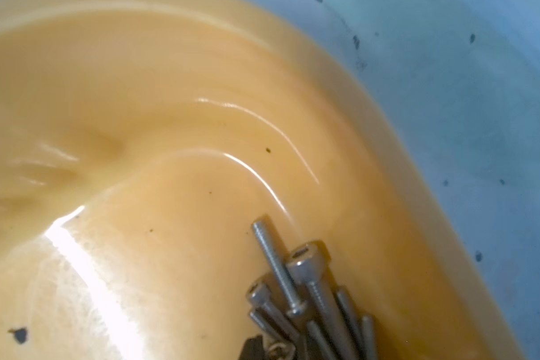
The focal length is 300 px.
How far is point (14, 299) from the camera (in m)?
0.10
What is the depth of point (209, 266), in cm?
10.7
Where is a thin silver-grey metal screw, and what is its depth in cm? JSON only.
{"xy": [297, 303], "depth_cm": 10.8}
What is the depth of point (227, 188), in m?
0.11
